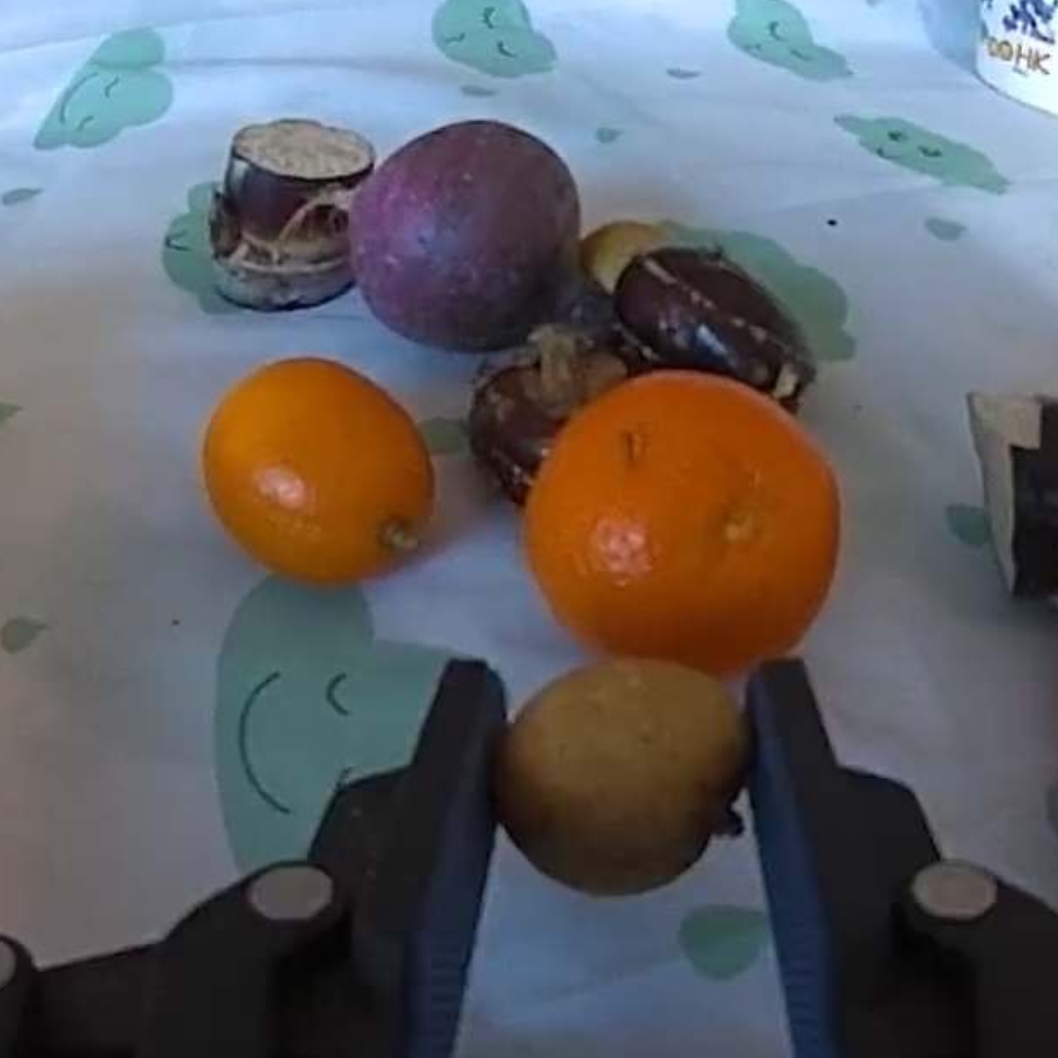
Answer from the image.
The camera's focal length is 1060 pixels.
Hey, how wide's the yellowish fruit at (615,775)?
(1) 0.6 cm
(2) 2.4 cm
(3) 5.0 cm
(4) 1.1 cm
2
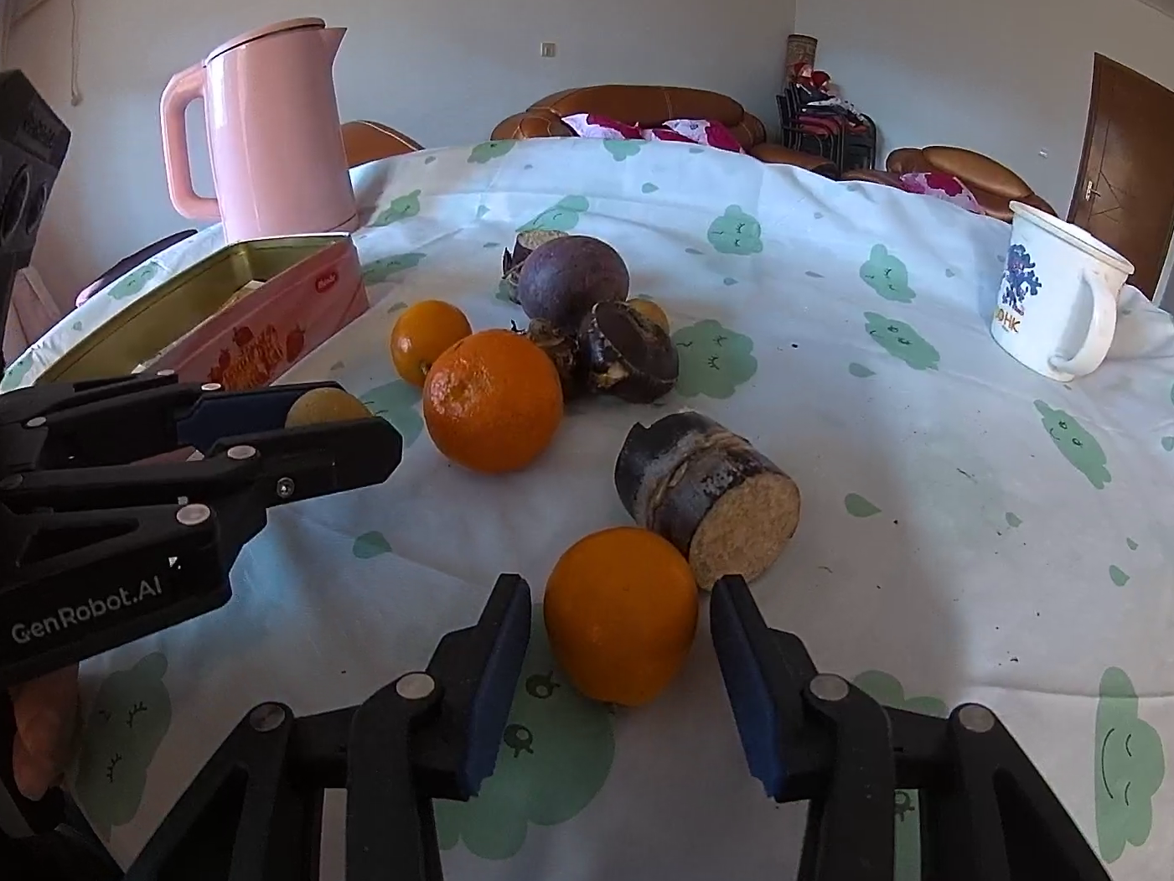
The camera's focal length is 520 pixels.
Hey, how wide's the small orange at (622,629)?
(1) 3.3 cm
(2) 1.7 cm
1
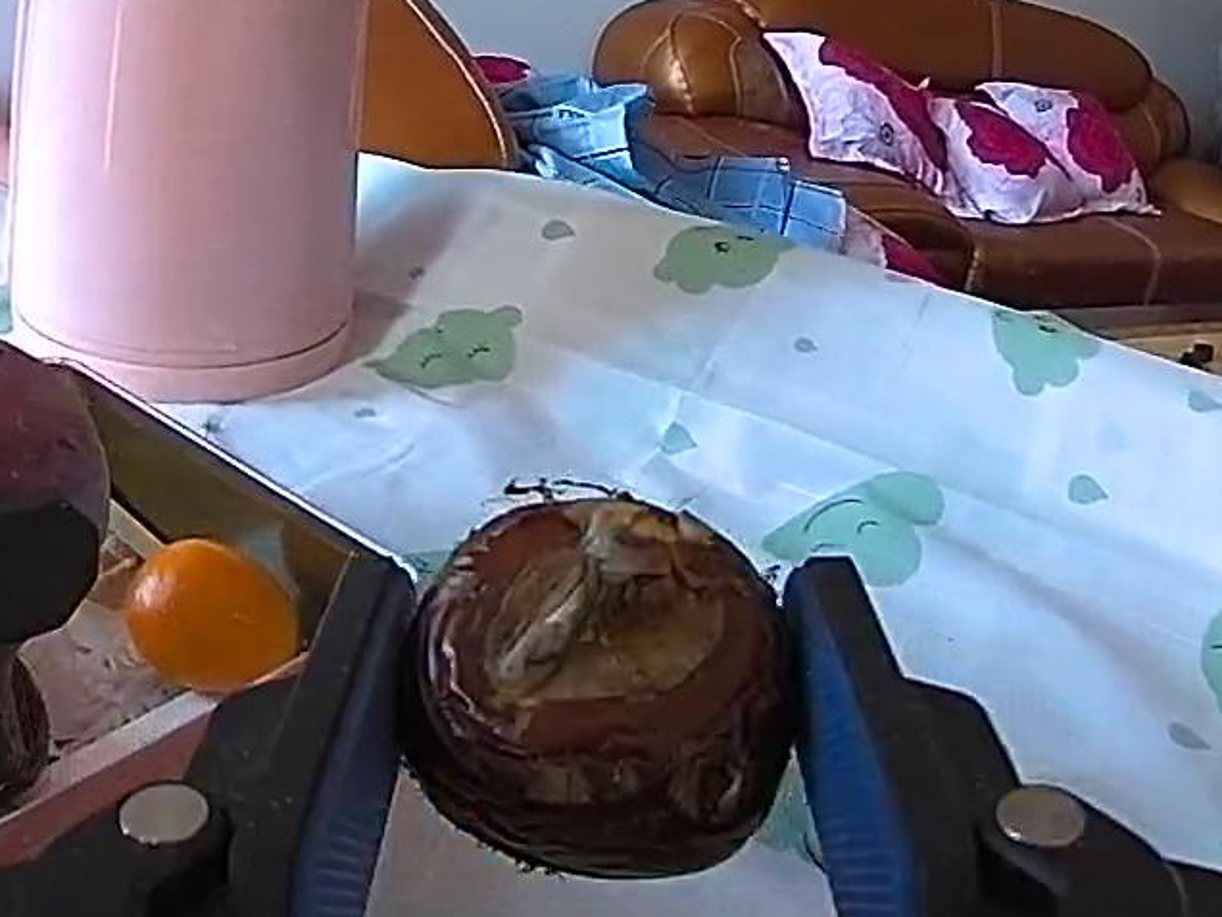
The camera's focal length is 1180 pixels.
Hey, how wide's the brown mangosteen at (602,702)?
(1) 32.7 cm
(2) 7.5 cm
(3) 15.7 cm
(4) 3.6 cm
4
